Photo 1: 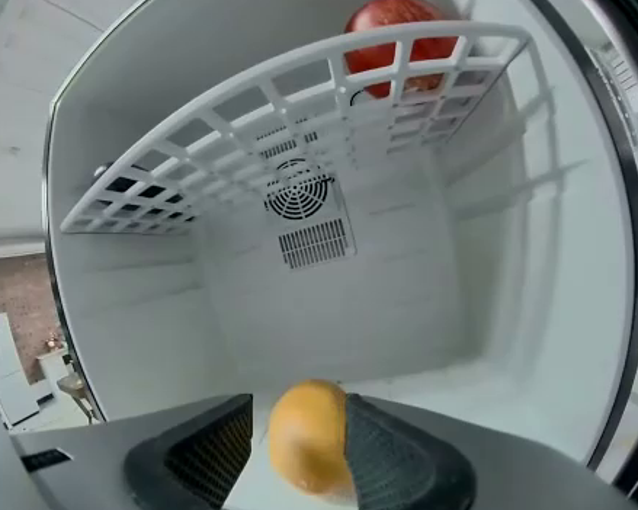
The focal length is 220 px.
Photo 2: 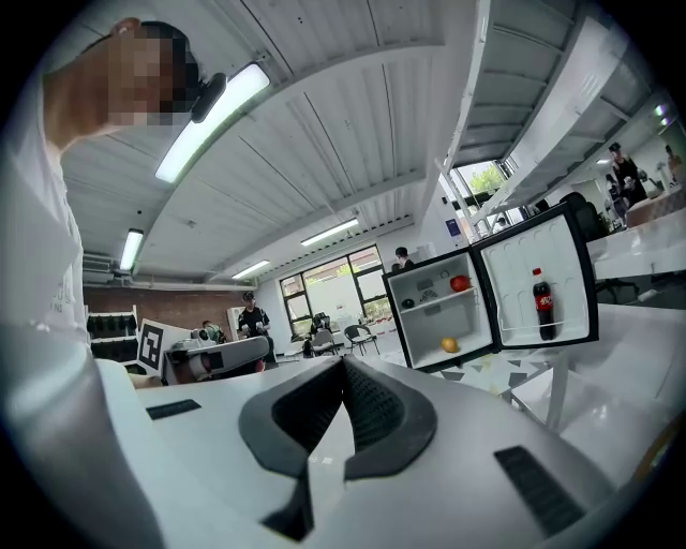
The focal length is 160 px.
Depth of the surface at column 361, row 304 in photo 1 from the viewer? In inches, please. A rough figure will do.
11 inches from the camera.
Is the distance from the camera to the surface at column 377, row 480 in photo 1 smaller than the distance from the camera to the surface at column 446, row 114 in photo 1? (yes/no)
yes
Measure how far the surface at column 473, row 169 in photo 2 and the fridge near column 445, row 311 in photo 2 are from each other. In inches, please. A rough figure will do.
They're about 220 inches apart.
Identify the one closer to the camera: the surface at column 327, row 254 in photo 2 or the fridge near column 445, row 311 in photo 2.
Going with the fridge near column 445, row 311 in photo 2.
